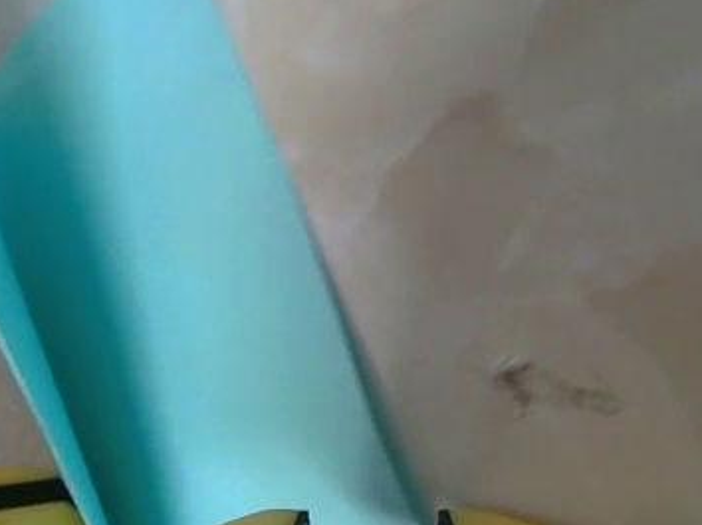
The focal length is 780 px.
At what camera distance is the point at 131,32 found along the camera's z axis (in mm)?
109

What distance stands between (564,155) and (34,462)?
0.145 m

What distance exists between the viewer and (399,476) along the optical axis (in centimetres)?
9.9

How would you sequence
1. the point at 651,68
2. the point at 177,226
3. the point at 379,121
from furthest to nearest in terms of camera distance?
the point at 177,226
the point at 379,121
the point at 651,68

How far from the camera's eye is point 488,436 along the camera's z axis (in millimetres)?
88

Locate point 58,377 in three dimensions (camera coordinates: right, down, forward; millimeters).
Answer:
(-57, 22, 154)

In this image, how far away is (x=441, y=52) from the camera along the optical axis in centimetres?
7.8

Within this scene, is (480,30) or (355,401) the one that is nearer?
(480,30)

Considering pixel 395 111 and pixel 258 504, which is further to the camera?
pixel 258 504

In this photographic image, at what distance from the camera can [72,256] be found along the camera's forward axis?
13.7cm

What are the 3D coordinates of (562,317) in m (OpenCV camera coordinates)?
(0.021, 0.006, 0.078)

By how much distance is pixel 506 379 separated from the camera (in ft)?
0.277

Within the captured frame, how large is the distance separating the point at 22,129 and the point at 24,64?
0.47 inches

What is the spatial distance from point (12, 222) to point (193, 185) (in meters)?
0.057

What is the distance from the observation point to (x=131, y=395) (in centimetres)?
13.7

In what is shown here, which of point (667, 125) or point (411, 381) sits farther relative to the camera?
point (411, 381)

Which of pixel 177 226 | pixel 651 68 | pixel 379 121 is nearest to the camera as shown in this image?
pixel 651 68

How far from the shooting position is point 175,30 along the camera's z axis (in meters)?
0.103

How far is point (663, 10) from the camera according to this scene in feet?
0.208

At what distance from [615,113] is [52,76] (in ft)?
0.304

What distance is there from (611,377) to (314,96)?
4.5 cm

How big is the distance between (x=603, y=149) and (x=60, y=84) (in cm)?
9.0

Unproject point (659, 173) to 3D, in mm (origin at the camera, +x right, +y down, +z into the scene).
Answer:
(27, -8, 68)
